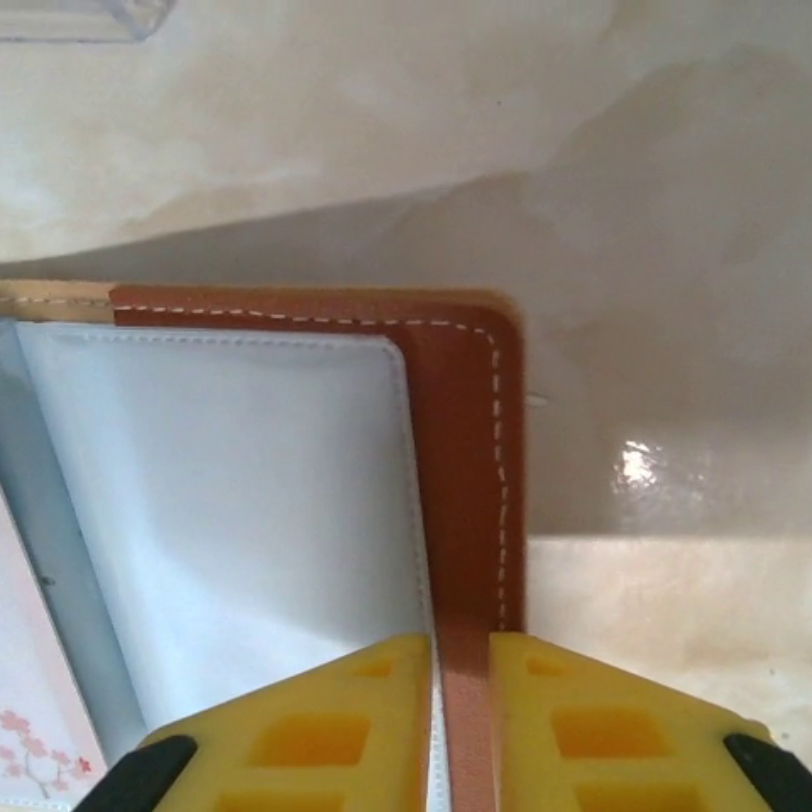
Q: Robot: what's my move to the pale VIP-printed card located at (4,728) in my own frame, on all axes? Give it in inches. Roughly is fine.
A: left: 3 / down: 1 / forward: 1
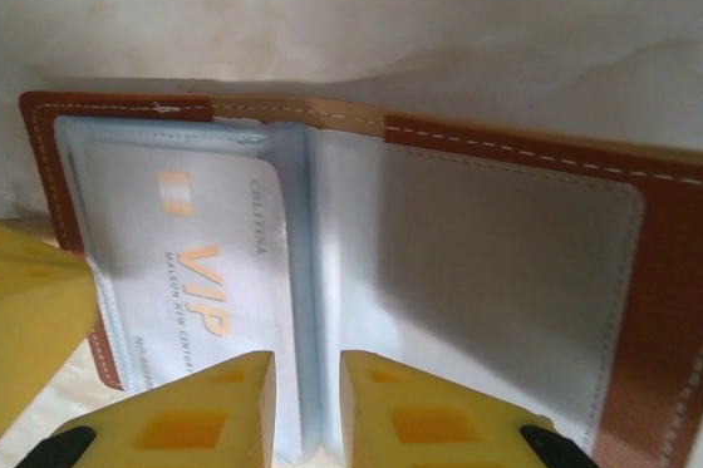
Q: Robot: what's my move to the card holder located at (521,264) in my own frame, on all axes? Give it in inches. Roughly is fine.
A: right: 2 / up: 1 / forward: 1
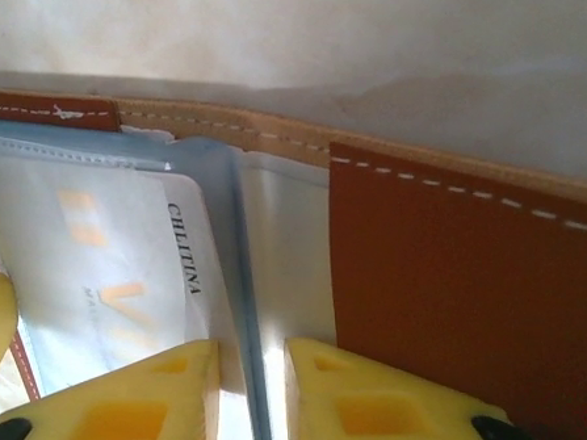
Q: Robot: what's my move to the card holder located at (391,263) in my own frame, on all axes? Give it in inches. Roughly is fine.
A: right: 1 / up: 1 / back: 0
